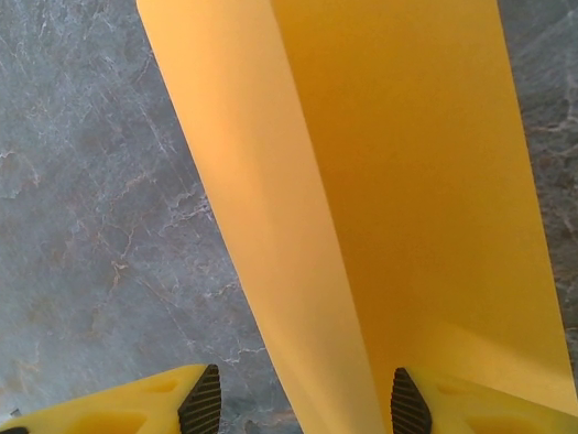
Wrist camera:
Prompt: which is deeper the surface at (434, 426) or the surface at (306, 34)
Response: The surface at (306, 34).

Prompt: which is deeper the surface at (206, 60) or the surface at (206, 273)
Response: The surface at (206, 273).

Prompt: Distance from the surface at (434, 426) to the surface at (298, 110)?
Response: 7.0 centimetres.

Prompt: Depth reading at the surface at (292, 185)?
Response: 11.2 centimetres.

